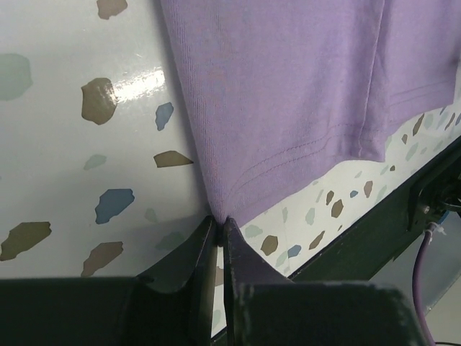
To line up with the lavender cloth at pixel 289,82, the gripper must shift right.
For the fingertips to be even with the lavender cloth at pixel 289,82, the arm must advance 4.9 cm.
